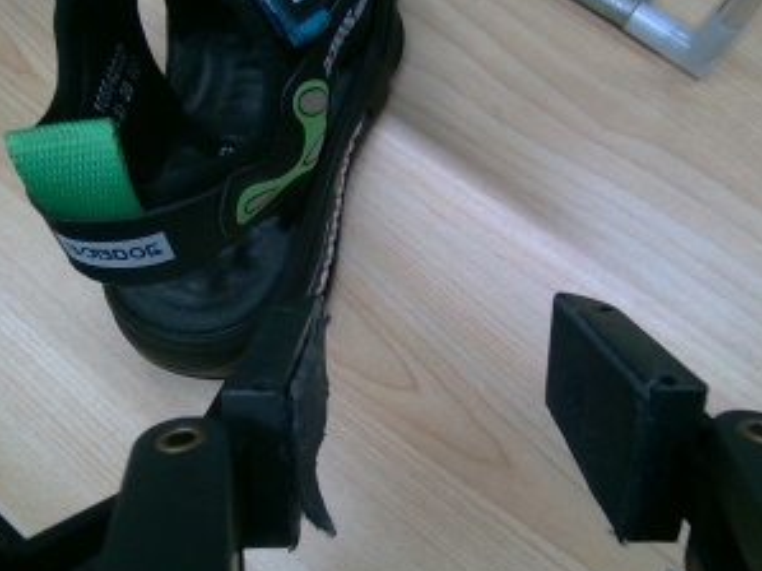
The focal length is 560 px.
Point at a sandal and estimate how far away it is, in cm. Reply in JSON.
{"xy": [238, 210], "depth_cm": 13.4}
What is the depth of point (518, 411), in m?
0.188
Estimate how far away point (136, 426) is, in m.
0.189
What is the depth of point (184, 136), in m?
0.182
